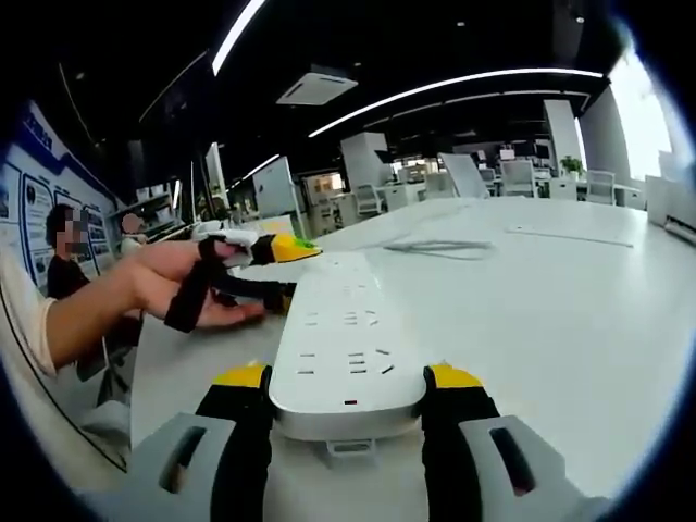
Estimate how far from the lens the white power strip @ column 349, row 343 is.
Approximately 4.7 inches.

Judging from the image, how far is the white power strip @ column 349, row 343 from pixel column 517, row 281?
Best guess: 8.0 inches.

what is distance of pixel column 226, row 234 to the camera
It's about 8.3 inches away.

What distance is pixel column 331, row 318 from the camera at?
That's 5.7 inches.

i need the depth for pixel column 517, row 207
The camera is 21.9 inches from pixel column 517, row 207.

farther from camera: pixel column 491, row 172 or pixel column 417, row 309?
That would be pixel column 491, row 172.

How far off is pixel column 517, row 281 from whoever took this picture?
7.9 inches, roughly.

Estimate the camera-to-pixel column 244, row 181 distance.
Estimated at 185.8 inches.

